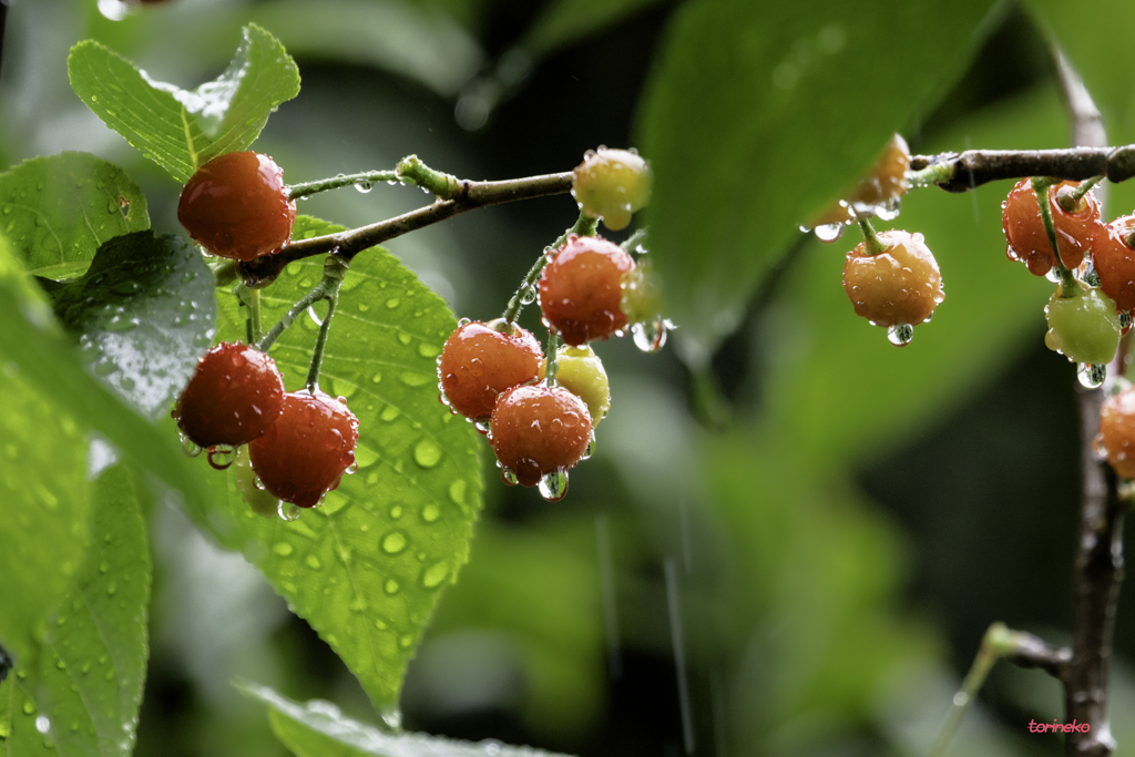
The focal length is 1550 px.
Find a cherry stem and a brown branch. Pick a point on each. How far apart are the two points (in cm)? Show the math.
Cherry stem: at (1051, 234), depth ≈ 12.8 cm
Brown branch: at (406, 224), depth ≈ 12.8 cm
Offset across the image ≈ 5.3 cm
Depth offset = 12.8 − 12.8 = 0.0 cm
Straight-line distance = √(offset across the image² + depth offset²) = √(5.3² + 0.0²) = 5.3 cm
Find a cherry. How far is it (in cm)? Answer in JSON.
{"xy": [237, 206], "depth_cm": 12.8}
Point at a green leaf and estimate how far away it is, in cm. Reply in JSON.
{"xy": [394, 482], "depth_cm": 14.6}
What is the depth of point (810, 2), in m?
0.094
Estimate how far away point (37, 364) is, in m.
0.090
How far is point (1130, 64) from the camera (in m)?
0.089
